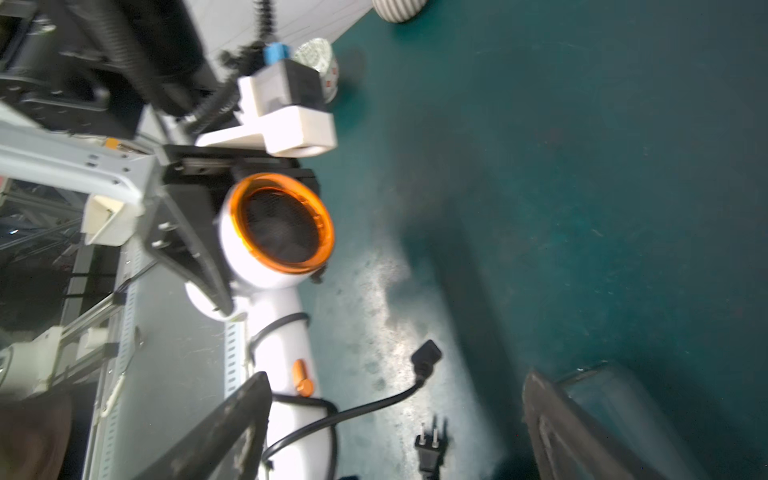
**Question:** Tell me the sideways distance I'd have to cover to line up with the plug at x=428, y=444. A rough figure will do.
**Answer:** Seen from the wrist camera, the plug at x=428, y=444 is offset from the fingertips by 0.03 m to the right.

**Question:** How far forward is the plug at x=428, y=444, measured from the fingertips along where the gripper points? A rough figure will do.
**Answer:** Looking down the gripper's axis, the fingertips are behind the plug at x=428, y=444 by 0.09 m.

**Question:** Going by the picture from the wrist, should the gripper shift up or shift down to point at the plug at x=428, y=444?
**Answer:** In the wrist camera image, pointing straight at the plug at x=428, y=444 requires the gripper to move down.

